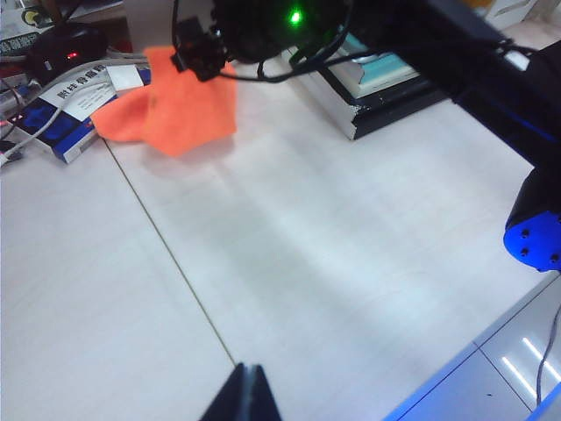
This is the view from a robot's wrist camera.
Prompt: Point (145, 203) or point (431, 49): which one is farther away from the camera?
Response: point (145, 203)

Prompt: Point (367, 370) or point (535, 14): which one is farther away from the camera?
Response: point (535, 14)

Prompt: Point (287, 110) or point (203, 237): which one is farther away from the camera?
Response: point (287, 110)

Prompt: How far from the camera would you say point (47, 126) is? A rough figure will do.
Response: 0.52 meters

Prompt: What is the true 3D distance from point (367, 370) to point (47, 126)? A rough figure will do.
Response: 0.50 meters

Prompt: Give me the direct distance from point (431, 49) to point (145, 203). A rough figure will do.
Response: 0.38 meters

